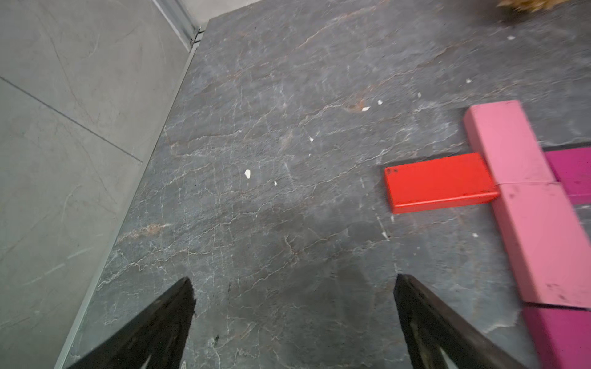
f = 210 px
- Robot, how far forward along the tool axis is the flat-lying light pink block at <501, 136> from your fingertips? I need it in millimeters. No need to be exact. Number only.
= 74
- Robot, how far forward along the tool axis is the small red painted rectangular block at <448, 182> from your fingertips? I need it in millimeters. No need to be exact. Number only.
= 58
- In this wrist-cam shot, should you move up or down to point straight at the small red painted rectangular block at <448, 182>?
= up
- how much to nudge the hand left or right for the flat-lying light pink block at <501, 136>
I need it in millimeters. No need to be exact. Number only. Count left as positive.
= -142
- Exercise: find the lateral displacement from the fingertips to the small red painted rectangular block at <448, 182>. I need it in millimeters. No need to be exact. Number only. Positive means left.
= -102
- In the end effector's frame, what's the up/down move from the current aim to the flat-lying light pink block at <501, 136>? I need it in millimeters. No need to be exact. Number only. Use signs: + is up.
= 48
